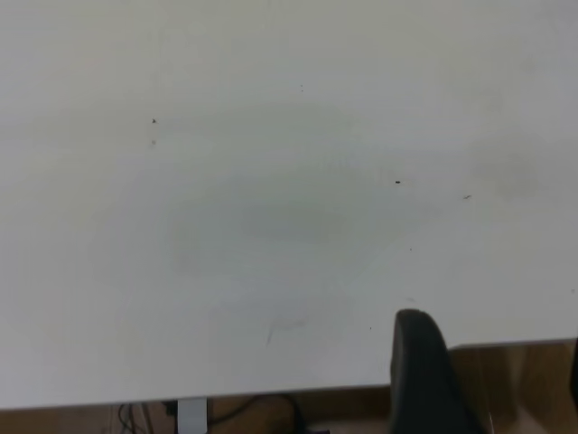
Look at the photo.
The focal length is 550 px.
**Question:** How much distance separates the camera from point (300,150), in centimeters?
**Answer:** 46.7 cm

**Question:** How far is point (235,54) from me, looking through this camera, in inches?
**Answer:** 19.7 in

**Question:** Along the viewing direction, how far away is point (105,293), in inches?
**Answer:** 16.6 in

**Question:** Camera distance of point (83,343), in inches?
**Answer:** 16.1 in

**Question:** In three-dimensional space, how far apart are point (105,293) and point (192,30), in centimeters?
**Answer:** 25.1 cm

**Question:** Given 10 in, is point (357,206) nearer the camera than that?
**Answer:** no

